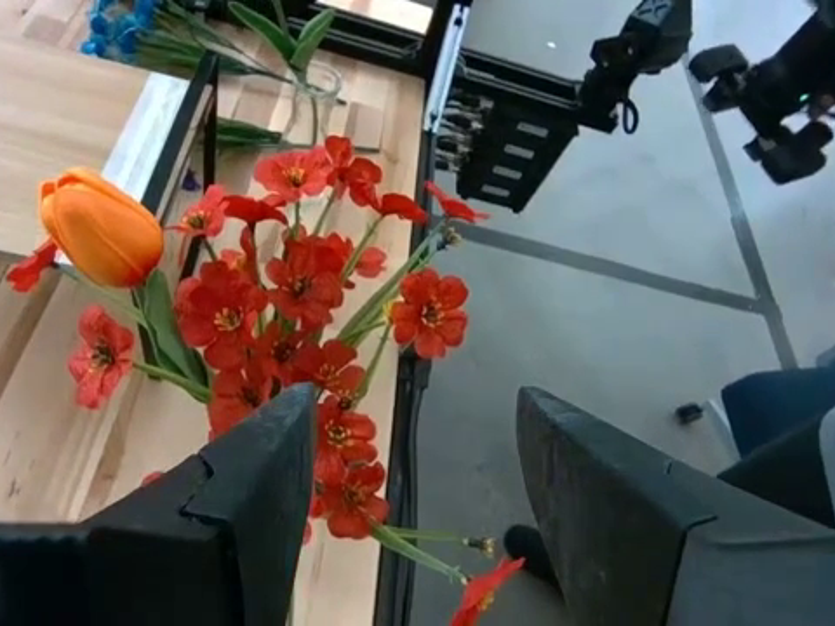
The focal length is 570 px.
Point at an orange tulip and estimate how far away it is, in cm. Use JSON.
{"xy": [103, 228], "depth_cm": 18.9}
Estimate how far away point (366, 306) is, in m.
0.260
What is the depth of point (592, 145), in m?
2.166
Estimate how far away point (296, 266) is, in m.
0.242
